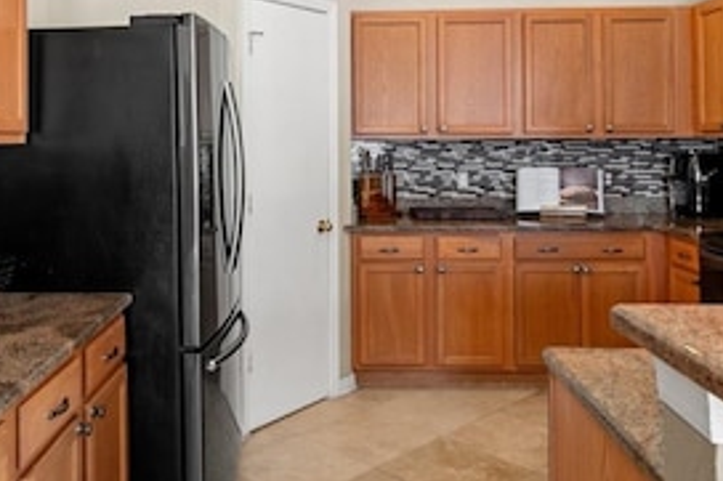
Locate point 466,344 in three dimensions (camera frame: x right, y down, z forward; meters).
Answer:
(0.52, 0.51, 4.04)

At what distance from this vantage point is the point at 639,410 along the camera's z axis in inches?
51.1

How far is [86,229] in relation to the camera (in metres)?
2.18

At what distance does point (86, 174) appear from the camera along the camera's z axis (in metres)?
2.16

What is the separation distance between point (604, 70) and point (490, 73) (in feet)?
2.04

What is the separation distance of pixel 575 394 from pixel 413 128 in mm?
2867

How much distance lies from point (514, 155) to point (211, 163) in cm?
263

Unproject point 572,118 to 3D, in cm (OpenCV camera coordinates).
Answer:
(115, -70, 421)

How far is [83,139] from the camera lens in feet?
7.05

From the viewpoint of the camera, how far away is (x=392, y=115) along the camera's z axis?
164 inches

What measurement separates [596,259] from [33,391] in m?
3.11

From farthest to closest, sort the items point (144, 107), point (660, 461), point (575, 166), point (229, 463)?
point (575, 166), point (229, 463), point (144, 107), point (660, 461)

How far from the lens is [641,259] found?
4.03 metres

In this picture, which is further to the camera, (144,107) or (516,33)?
(516,33)

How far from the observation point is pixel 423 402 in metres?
3.92

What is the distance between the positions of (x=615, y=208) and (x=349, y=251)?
66.6 inches

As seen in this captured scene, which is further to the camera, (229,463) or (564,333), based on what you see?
(564,333)

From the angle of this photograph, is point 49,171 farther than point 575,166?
No

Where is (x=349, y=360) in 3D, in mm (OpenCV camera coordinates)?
(-84, 598, 4026)

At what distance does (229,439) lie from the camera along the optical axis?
8.79 feet

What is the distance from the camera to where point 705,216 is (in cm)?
430

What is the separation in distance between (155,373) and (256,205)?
122cm

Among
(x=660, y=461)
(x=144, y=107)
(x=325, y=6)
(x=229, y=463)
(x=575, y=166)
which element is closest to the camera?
(x=660, y=461)
